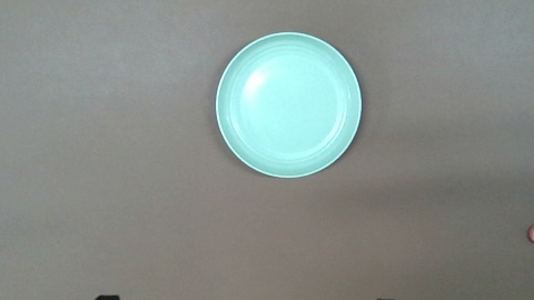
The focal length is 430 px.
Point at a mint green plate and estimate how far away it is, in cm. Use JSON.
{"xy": [288, 98], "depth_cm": 61.0}
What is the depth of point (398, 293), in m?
0.67
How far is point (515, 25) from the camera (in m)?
0.60
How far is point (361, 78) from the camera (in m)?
0.61
